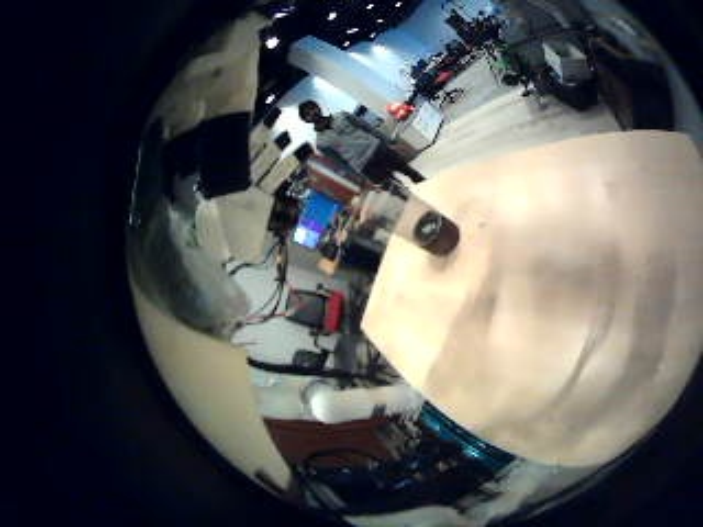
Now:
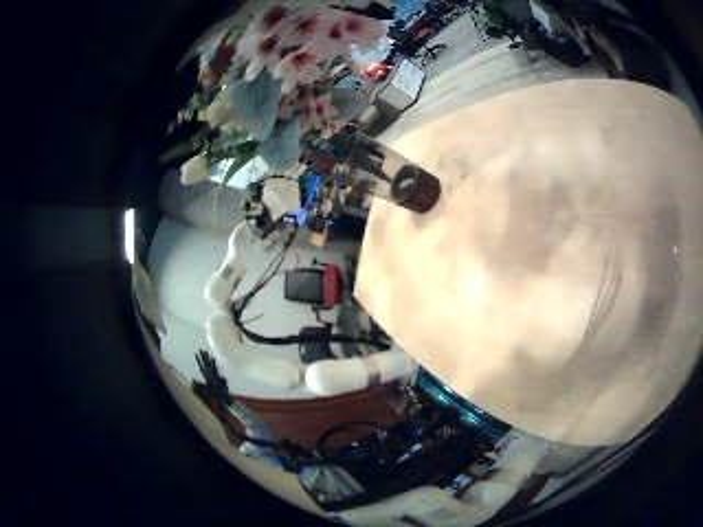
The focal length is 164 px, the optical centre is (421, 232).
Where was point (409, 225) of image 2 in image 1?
[426, 266]
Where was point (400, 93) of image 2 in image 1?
[420, 134]
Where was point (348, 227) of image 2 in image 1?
[356, 257]
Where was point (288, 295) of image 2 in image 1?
[288, 314]
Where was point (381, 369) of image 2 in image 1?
[386, 403]
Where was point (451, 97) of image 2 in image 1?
[467, 142]
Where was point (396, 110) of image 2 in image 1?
[414, 150]
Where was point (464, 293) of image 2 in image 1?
[476, 334]
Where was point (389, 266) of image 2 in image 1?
[402, 303]
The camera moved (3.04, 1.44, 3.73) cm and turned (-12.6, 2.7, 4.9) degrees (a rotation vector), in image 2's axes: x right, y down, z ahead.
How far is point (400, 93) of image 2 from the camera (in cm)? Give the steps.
Match in image 1: (420, 134)
Lens distortion: too large to triangulate
Depth by eye ~ 199.7 cm
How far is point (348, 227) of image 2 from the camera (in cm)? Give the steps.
Match in image 1: (356, 257)
Lens distortion: small
Without the rotation = (356, 257) rotated by (12.6, -2.7, -4.9) degrees = (349, 227)
Disparity in x = 349 - 348 = 1 px, too small to triangulate
Depth by eye ~ 222.0 cm
